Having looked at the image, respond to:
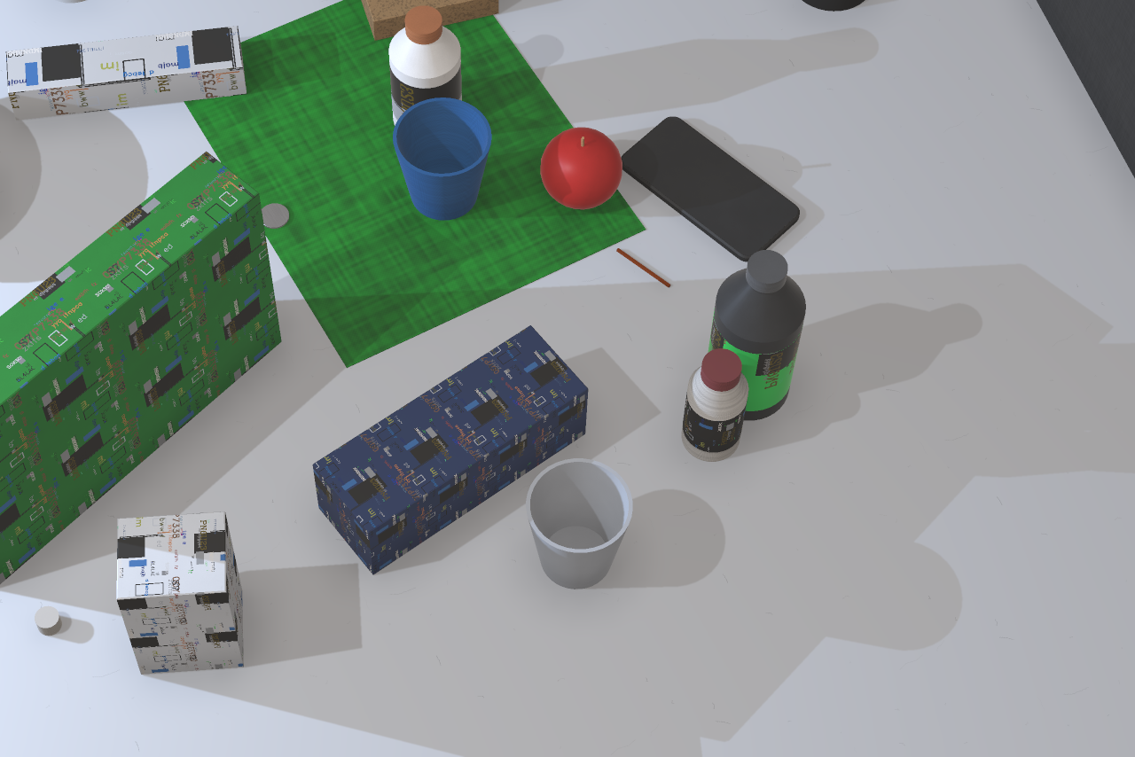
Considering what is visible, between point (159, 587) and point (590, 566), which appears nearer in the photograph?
point (159, 587)

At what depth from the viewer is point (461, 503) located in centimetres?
174.3

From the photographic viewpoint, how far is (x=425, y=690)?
66.40 inches

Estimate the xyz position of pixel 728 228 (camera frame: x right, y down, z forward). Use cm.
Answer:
(13.3, -12.4, 189.8)

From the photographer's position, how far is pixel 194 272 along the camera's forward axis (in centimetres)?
166.3

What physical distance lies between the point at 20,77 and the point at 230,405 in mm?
353

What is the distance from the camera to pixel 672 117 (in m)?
1.96

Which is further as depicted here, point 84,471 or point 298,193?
point 298,193

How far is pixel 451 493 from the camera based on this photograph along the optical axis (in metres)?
1.72

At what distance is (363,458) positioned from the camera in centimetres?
170.5

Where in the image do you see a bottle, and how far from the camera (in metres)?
[424, 61], 1.863 metres

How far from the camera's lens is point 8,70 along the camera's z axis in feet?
6.32

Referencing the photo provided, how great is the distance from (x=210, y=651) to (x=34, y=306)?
0.915 ft

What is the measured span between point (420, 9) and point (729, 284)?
1.173 ft

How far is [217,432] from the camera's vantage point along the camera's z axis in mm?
1795

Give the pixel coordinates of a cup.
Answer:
(442, 151)

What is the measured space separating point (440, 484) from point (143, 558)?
0.23m

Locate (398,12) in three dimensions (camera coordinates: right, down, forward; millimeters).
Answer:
(-146, -316, 1984)

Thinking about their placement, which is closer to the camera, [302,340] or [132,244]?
[132,244]
